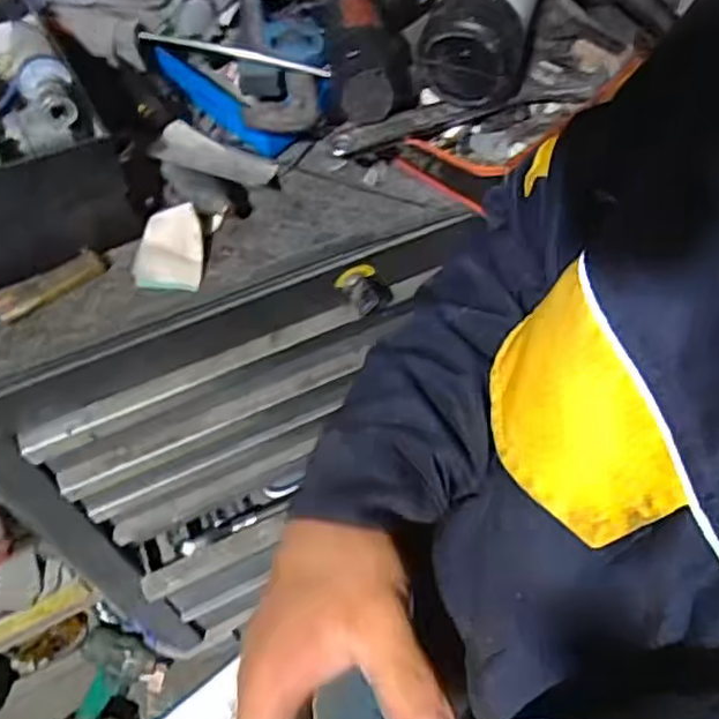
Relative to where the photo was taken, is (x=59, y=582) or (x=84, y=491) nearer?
(x=84, y=491)

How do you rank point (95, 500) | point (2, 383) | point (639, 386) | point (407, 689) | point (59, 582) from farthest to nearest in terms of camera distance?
point (59, 582) > point (95, 500) > point (2, 383) > point (407, 689) > point (639, 386)

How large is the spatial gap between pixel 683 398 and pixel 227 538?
758 millimetres

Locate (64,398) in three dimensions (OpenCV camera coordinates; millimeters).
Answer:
(-235, 32, 617)

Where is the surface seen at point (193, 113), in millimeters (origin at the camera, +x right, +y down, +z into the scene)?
(-149, -225, 699)

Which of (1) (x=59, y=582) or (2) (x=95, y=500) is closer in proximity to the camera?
(2) (x=95, y=500)

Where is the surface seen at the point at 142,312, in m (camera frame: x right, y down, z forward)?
(-0.166, -0.036, 0.592)

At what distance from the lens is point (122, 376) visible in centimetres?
62.8

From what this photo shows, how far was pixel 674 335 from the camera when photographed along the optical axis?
0.748 feet

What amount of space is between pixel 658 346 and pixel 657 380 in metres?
0.01

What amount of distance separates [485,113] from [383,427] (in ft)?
1.25

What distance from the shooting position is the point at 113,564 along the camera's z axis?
90.0 centimetres

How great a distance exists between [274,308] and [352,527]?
0.33 m

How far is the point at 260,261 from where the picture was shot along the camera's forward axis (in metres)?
0.62

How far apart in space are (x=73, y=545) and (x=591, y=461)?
2.372ft

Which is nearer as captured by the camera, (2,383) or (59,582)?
(2,383)

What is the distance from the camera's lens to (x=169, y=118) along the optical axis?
26.37 inches

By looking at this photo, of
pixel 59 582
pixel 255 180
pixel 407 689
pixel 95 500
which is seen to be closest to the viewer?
pixel 407 689

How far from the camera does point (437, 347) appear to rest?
1.274 ft

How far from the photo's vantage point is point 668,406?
0.753ft

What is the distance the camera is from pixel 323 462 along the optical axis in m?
0.37

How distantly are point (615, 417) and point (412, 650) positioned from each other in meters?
0.14

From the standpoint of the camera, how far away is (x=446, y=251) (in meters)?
0.67
